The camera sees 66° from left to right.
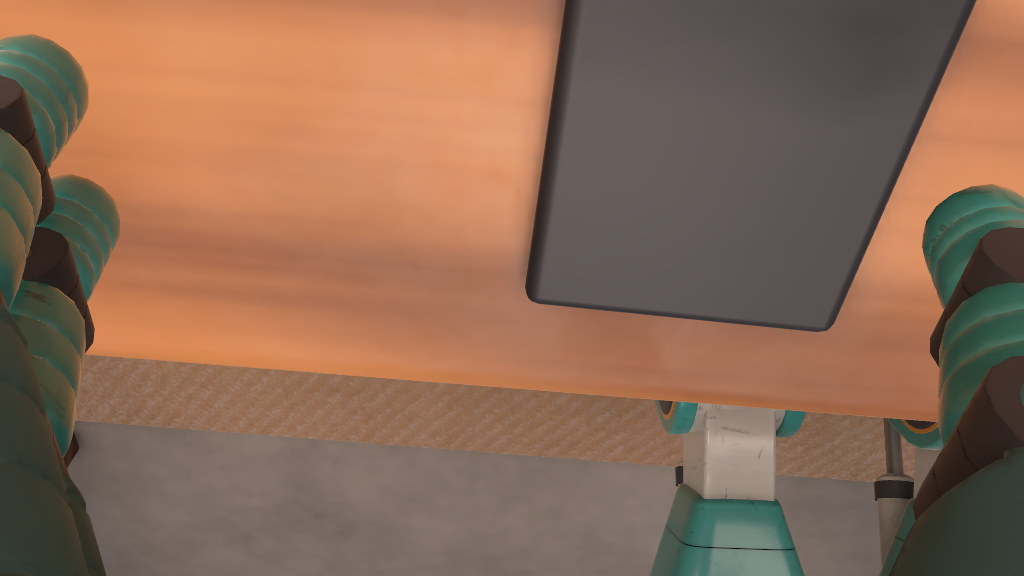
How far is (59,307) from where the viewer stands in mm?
104

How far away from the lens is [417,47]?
168mm

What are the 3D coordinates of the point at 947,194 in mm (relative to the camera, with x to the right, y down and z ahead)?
(102, -22, 185)

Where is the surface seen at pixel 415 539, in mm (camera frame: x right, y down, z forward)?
(-175, 457, 1428)

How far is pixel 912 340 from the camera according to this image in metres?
0.211

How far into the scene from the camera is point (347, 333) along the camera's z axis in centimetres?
21.5

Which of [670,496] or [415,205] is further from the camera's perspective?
[670,496]

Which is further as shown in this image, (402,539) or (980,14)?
(402,539)

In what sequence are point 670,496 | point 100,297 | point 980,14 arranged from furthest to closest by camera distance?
point 670,496, point 100,297, point 980,14

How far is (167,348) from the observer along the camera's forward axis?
0.725ft

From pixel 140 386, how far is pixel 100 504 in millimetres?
337

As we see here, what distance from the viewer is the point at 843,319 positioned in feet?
0.681

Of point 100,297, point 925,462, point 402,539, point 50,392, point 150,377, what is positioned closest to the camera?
point 50,392

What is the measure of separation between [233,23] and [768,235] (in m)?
0.128

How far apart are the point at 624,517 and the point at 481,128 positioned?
1.289 meters

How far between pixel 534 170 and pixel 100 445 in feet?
4.418

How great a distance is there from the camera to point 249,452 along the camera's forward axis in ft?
4.281

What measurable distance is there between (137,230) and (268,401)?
1.079 metres

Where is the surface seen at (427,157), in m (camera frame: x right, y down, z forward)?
(-0.020, -0.030, 0.183)

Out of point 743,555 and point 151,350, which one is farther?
point 743,555

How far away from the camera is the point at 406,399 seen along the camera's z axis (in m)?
1.210

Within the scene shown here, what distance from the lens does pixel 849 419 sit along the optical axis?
1207mm

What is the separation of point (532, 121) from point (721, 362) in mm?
88
